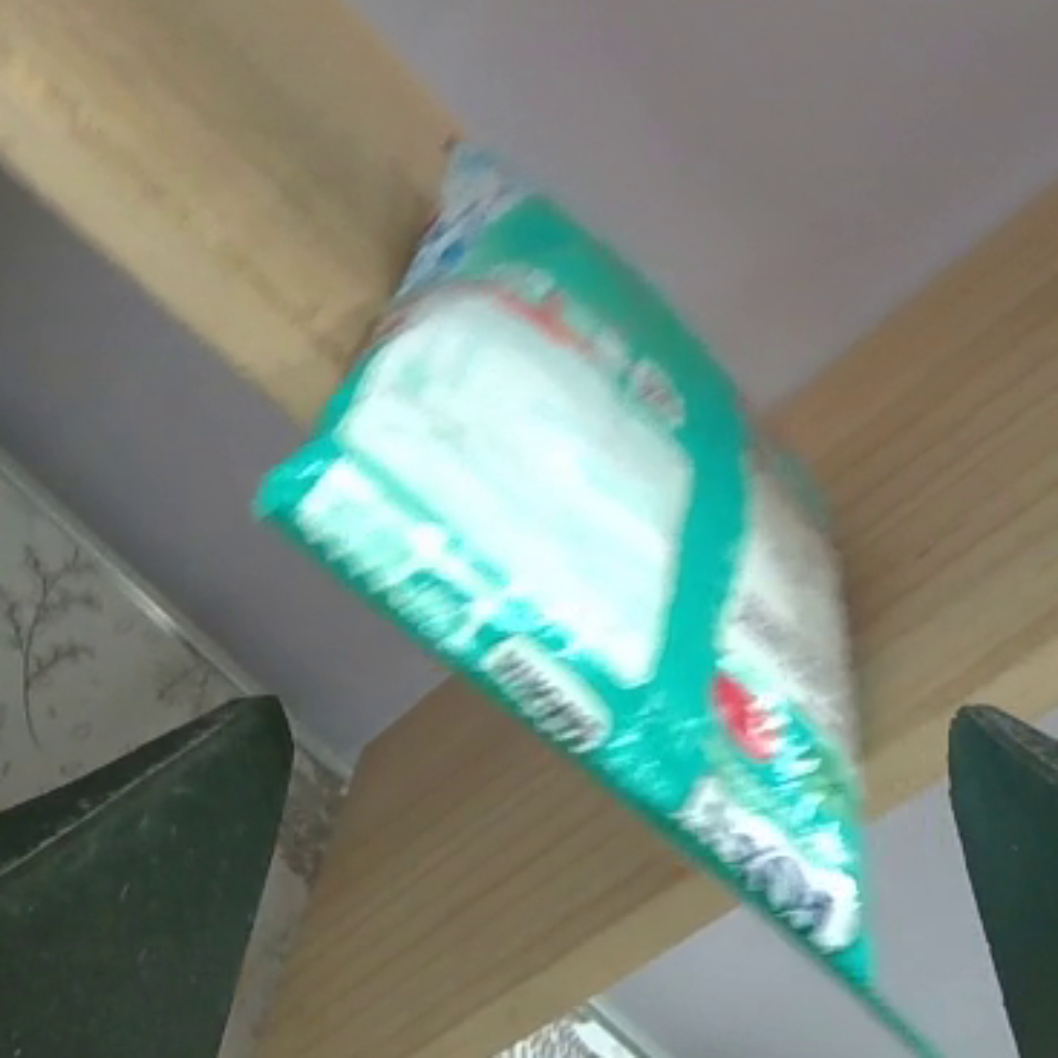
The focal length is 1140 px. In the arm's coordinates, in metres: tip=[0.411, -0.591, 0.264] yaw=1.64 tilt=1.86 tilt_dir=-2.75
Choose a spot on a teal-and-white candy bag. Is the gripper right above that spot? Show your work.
Teal-and-white candy bag: at (537, 471)
Where the gripper would land: left of the picture
Error right in the picture ≈ -0.025 m (measured in the arm's xy plane; from this camera angle, the point appears right of the landing spot)
Error up in the picture ≈ 0.037 m
Picture right, in the arm's axes = (cos(yaw), sin(yaw)) = (cos(1.64), sin(1.64)) = (-0.069, 0.998)
Picture up, in the arm's axes = (-sin(yaw), cos(yaw)) = (-0.998, -0.069)
Move = error right * picture right + error up * picture up = -0.025 * (-0.069, 0.998) + 0.037 * (-0.998, -0.069) = (-0.035, -0.028) m
New position = tip + move = (0.411, -0.591) + (-0.035, -0.028) = (0.376, -0.619) m
Length of the move = sqrt((-0.035)^2 + (-0.028)^2) = 0.045 m
Lined up (within 0.02 m)? 0.045 >= 0.02, so no
